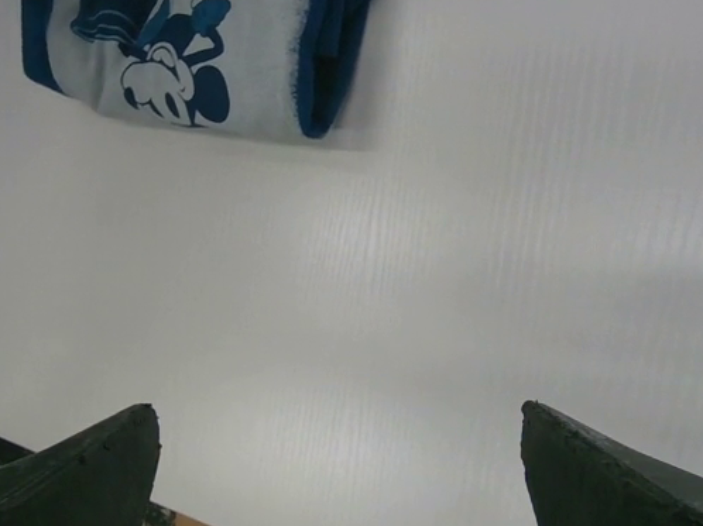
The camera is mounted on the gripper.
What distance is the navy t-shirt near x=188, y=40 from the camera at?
29.9 centimeters.
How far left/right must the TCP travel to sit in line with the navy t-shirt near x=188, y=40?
Left 7.4 centimeters.
